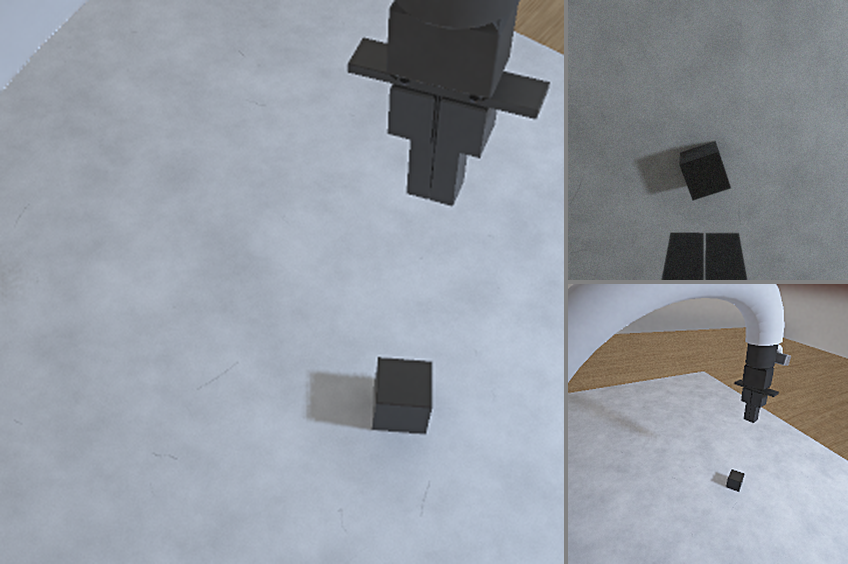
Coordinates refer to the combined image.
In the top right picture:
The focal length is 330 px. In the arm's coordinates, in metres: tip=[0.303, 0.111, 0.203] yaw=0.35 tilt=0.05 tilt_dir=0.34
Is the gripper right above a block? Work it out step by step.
Block: pixel (703, 170)
Where the gripper would land: (694, 134)
Offset right in the image: about 0.007 m
Offset up in the image: about -0.022 m
Image right, in the arm's axes = (cos(yaw), sin(yaw)) = (cos(0.35), sin(0.35)) = (0.939, 0.343)
Image up, in the arm's axes = (-sin(yaw), cos(yaw)) = (-0.343, 0.939)
Move = offset right * image right + offset up * image up = 0.007 * (0.939, 0.343) + (-0.022) * (-0.343, 0.939) = (0.014, -0.018) m
New position = tip + move = (0.303, 0.111) + (0.014, -0.018) = (0.317, 0.093) m
Distance to move = sqrt(0.014^2 + (-0.018)^2) = 0.023 m
Lined up (within 0.02 m)? 0.023 >= 0.02, so no
